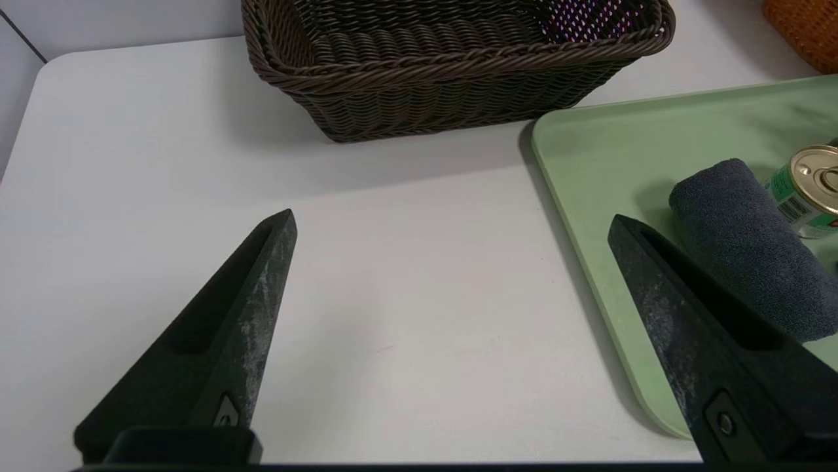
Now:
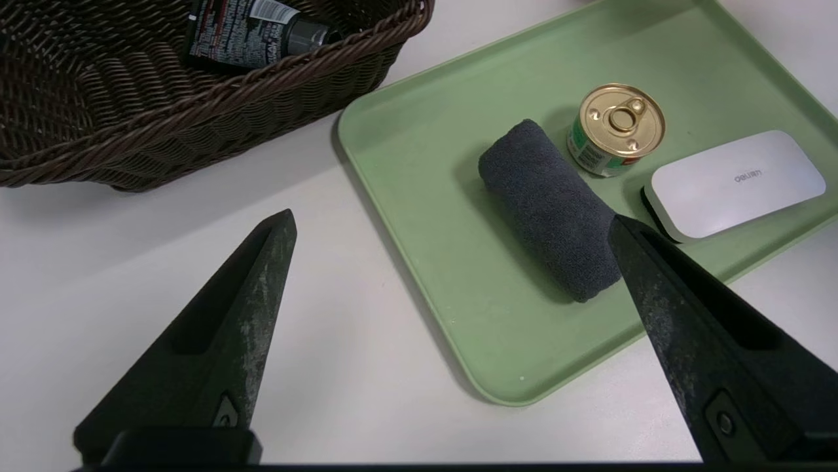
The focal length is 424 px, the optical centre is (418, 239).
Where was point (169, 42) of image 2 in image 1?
[391, 32]
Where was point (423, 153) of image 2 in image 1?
[607, 173]
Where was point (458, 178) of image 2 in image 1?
[640, 205]
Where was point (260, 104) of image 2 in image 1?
[491, 82]
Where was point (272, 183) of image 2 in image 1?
[458, 164]
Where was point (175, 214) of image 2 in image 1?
[366, 169]
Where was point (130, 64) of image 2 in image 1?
[354, 41]
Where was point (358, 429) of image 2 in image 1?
[509, 414]
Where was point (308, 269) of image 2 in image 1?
[481, 247]
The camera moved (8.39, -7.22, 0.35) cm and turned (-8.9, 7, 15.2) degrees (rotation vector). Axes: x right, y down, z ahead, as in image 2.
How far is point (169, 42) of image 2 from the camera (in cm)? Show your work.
Match in image 1: (391, 32)
Lens distortion: small
Corrected for the turn = (391, 32) rotated by (8.9, -7, -15.2) degrees = (264, -39)
Disparity in x = 264 - 169 = 95 px
Pixels from centre = 264 - 418 = -154 px
Depth = (focal length * move right - pixels from centre * move ahead) / disparity = (424 * 8.39 - (-154) * 0.35) / 95 = (3557.36 - (-53.9)) / 95 = 3611.26 / 95 = 38.0 cm
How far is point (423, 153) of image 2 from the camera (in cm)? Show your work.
Match in image 1: (607, 173)
Lens distortion: small
Corrected for the turn = (607, 173) rotated by (8.9, -7, -15.2) degrees = (523, 67)
Disparity in x = 523 - 423 = 100 px
Pixels from centre = 523 - 418 = 105 px
Depth = (focal length * move right - pixels from centre * move ahead) / disparity = (424 * 8.39 - 105 * 0.35) / 100 = (3557.36 - 36.75) / 100 = 3520.61 / 100 = 35.2 cm
